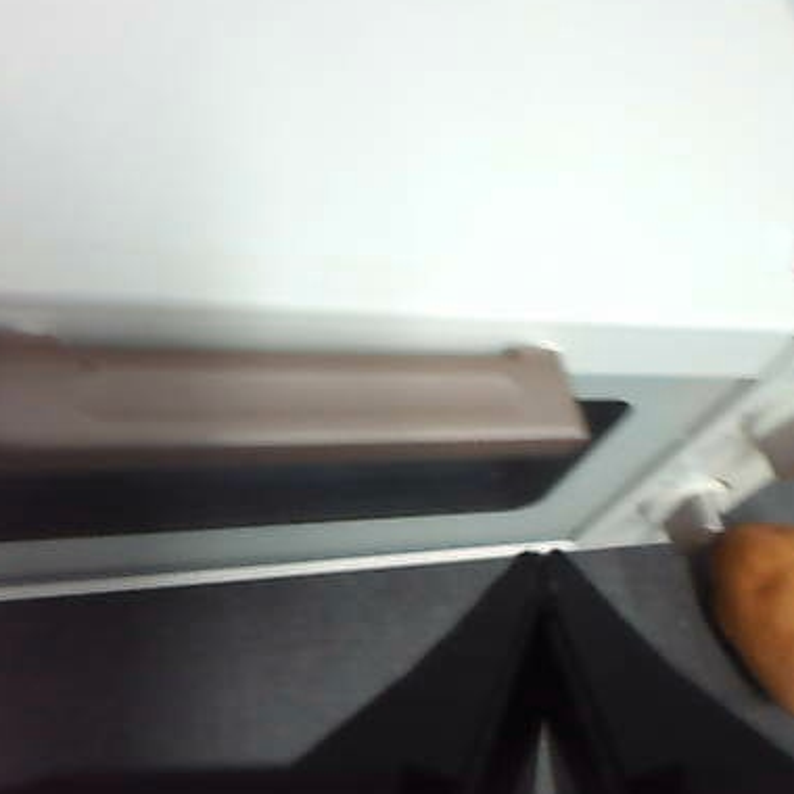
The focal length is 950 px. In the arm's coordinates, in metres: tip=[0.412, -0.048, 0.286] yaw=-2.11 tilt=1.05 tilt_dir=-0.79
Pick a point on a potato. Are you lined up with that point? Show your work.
Potato: at (790, 609)
Going straight down, the gripper lands at: (402, 757)
Gap right in the image ≈ 0.214 m
Gap up in the image ≈ 0.127 m
Image right, in the arm's axes = (cos(yaw), sin(yaw)) = (cos(-2.11), sin(-2.11)) = (-0.513, -0.858)
Image up, in the arm's axes = (-sin(yaw), cos(yaw)) = (0.858, -0.513)
Move = gap right × image right + gap up × image up = 0.214 × (-0.513, -0.858) + 0.127 × (0.858, -0.513) = (-0.001, -0.249) m
Target = tip + move = (0.412, -0.048) + (-0.001, -0.249) = (0.411, -0.297) m
Length of the move = √((-0.001)² + (-0.249)²) = 0.249 m
Lined up (within 0.02 m)? 0.249 ≥ 0.02, so no
